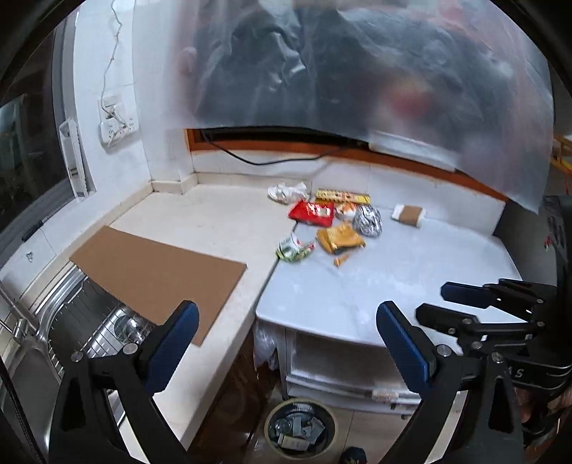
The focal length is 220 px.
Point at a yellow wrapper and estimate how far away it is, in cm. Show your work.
Location: (339, 240)
Edges: (319, 244), (357, 232)
Size in the image = √((357 - 319)² + (244 - 232)²) = 40 px
Real size ≈ 7.9 cm
Distance = focal length × real size / size in the image = 220 × 7.9 / 40 = 43.5 cm
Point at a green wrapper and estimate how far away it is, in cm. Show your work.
Location: (294, 250)
Edges: (278, 243), (310, 253)
Size in the image = √((310 - 278)² + (253 - 243)²) = 34 px
Real size ≈ 6.0 cm
Distance = focal length × real size / size in the image = 220 × 6.0 / 34 = 38.8 cm
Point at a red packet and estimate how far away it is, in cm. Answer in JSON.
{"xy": [311, 213], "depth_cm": 50.5}
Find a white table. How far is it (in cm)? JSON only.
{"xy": [393, 286], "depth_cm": 34.4}
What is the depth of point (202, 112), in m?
0.45
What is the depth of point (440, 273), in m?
0.36
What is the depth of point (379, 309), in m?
0.11
